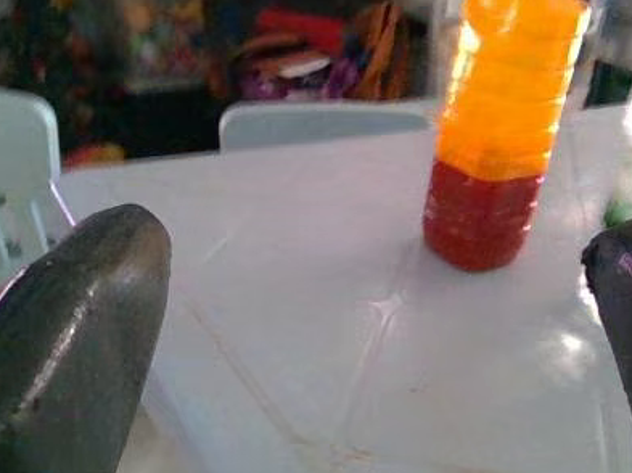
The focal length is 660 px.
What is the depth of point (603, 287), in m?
0.097
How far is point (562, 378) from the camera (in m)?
0.312
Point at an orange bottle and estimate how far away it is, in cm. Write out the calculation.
Position in the image: (505, 92)
Opposite edges: (452, 76), (564, 100)
Size in pixels = √((564 - 452)² + (100 - 76)²) = 115 px
Real size ≈ 6.1 cm
Distance = focal length · real size / size in pixels = 660 · 6.1 / 115 = 35.0 cm
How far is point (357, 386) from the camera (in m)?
0.295
